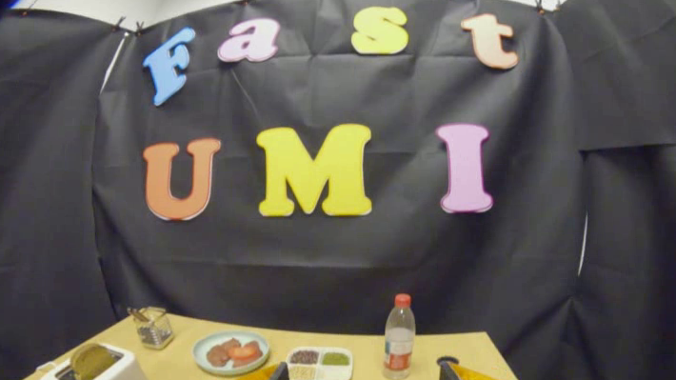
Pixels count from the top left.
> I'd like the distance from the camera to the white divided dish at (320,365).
It's roughly 22.8 in from the lens.
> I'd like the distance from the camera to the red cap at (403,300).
It's roughly 21.2 in from the lens.
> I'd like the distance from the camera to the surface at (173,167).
It's roughly 38.2 in from the lens.
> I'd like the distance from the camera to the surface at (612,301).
It's roughly 21.2 in from the lens.
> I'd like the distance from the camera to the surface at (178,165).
It's roughly 38.2 in from the lens.
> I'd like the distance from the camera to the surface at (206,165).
It's roughly 38.0 in from the lens.
